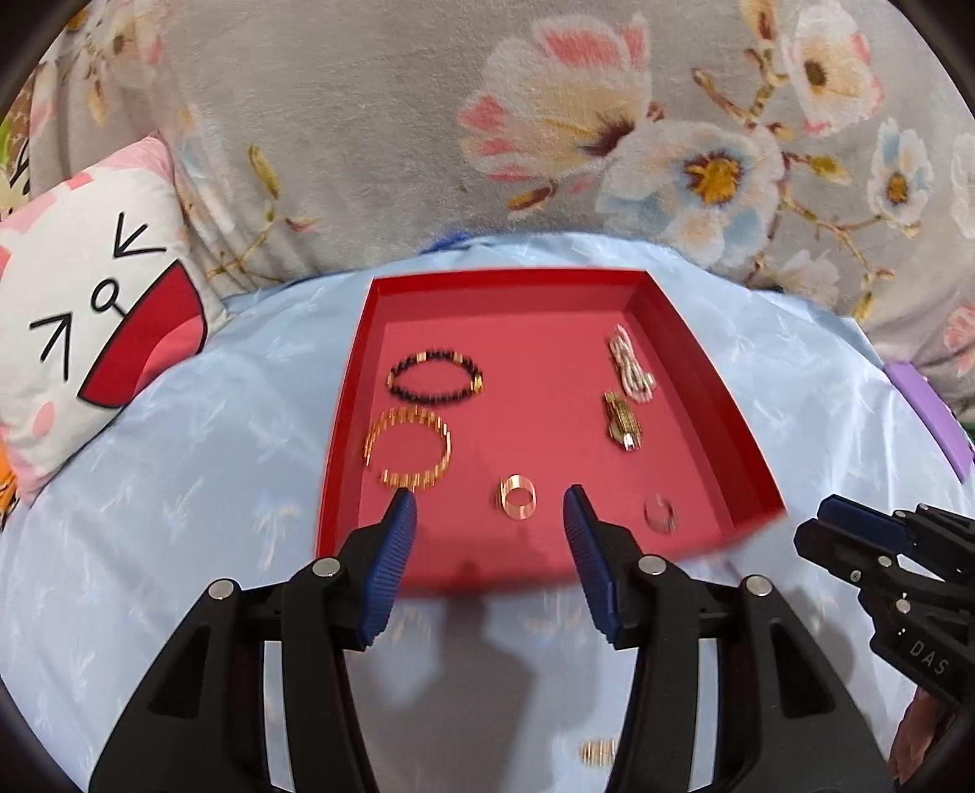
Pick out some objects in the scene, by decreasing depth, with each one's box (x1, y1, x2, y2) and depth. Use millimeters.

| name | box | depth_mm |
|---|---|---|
| black bead bracelet | [386, 350, 483, 405] | 272 |
| white cord bundle | [609, 326, 656, 403] | 268 |
| gold bracelet | [364, 406, 452, 490] | 254 |
| gold hair clip | [603, 392, 642, 451] | 239 |
| gold ring | [498, 475, 536, 520] | 223 |
| red tray | [317, 268, 783, 592] | 221 |
| silver ring | [644, 493, 678, 534] | 202 |

